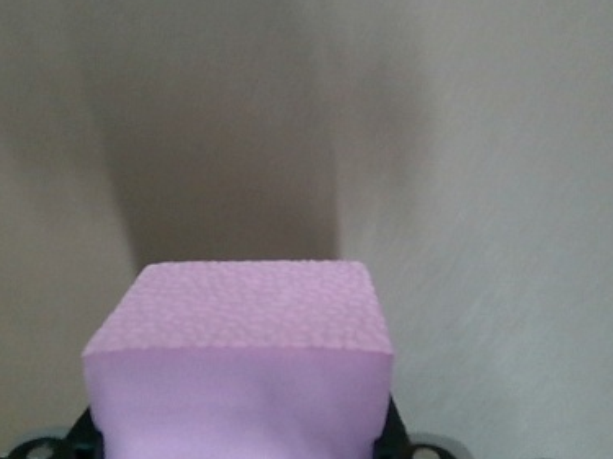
How far does the spot at 543,376 lie from the point of view of this shot? Round it. Answer: approximately 0.22 metres
What distance separates the spot at 281,389 from the camera? Round it. Answer: approximately 0.12 metres
what is distance of the spot at 481,57 to the camera
Round it. Answer: approximately 0.19 metres
Now find how far the spot at 556,146 is from the spot at 543,376. Round it. Answer: approximately 0.08 metres
Estimate the camera's range to the spot at 399,271. Round it. Answer: approximately 0.21 metres
The spot at 370,417: less than 0.081 metres from camera? Reply YES or NO. Answer: NO
